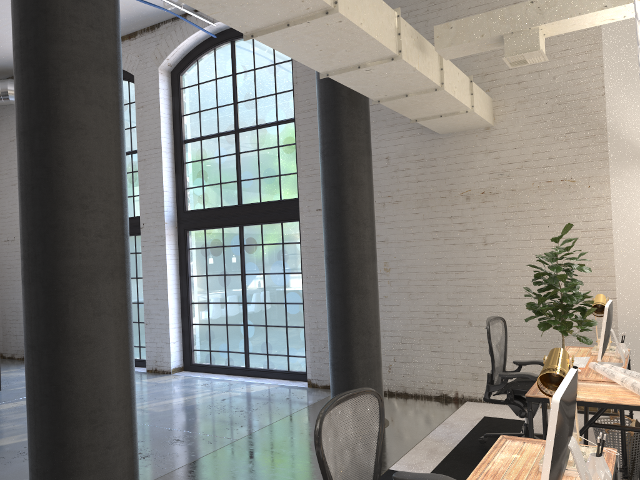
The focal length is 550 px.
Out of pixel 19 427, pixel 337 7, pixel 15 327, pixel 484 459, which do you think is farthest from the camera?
pixel 15 327

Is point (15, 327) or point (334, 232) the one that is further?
point (15, 327)

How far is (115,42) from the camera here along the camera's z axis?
9.56 ft

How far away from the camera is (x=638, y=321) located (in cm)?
530

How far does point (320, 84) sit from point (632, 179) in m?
3.15

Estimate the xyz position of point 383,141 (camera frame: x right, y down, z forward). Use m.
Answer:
(0.76, -1.28, 6.65)

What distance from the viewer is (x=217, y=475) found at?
4373 mm

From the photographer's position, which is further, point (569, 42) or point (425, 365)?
point (425, 365)

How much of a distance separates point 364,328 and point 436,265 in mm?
1471

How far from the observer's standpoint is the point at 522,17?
11.8 ft

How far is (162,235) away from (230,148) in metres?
1.73

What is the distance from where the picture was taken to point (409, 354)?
6.50m

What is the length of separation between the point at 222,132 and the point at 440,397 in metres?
4.91

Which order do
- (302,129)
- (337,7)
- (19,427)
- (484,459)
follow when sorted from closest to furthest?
(484,459) → (337,7) → (19,427) → (302,129)

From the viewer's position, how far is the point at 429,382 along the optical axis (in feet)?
21.0

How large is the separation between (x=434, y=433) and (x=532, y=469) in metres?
2.86

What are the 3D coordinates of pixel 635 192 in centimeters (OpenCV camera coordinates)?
(302, -54, 531)

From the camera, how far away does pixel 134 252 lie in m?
9.36

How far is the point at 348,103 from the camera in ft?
17.5

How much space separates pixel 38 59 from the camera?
2684 mm

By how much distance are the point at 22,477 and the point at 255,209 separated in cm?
447

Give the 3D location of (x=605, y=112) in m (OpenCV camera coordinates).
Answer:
(2.80, -1.33, 5.43)
